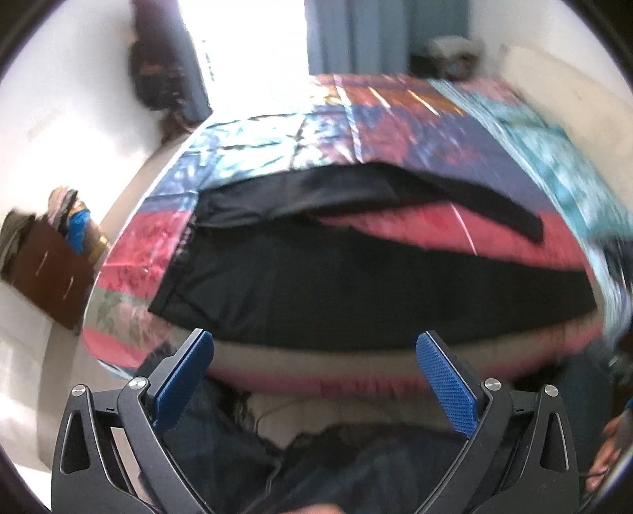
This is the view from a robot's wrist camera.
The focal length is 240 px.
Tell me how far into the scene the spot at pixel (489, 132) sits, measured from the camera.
~73.7 centimetres
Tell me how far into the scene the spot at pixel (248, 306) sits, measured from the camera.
~35.0 centimetres
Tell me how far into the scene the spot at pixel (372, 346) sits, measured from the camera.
~30.1 centimetres
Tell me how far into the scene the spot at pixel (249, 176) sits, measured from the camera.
~59.0 centimetres
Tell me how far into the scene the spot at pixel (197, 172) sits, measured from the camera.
~63.8 centimetres
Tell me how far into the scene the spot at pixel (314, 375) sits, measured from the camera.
~30.3 centimetres
